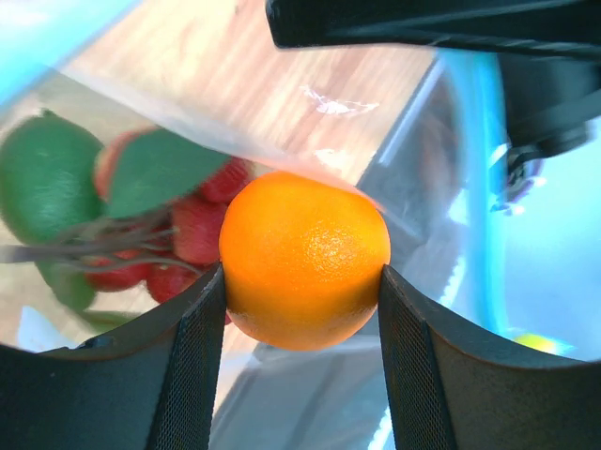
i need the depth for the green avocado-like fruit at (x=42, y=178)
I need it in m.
Estimated at 0.200 metres.
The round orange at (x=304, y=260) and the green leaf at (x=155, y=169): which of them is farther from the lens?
The green leaf is further.
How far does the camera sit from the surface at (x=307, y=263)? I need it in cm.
About 12.0 centimetres.
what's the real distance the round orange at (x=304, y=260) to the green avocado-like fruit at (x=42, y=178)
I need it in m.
Around 0.170 metres.
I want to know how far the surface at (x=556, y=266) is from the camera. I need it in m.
Approximately 0.383 metres.
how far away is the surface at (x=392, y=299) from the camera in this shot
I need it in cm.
12.3 centimetres, roughly.
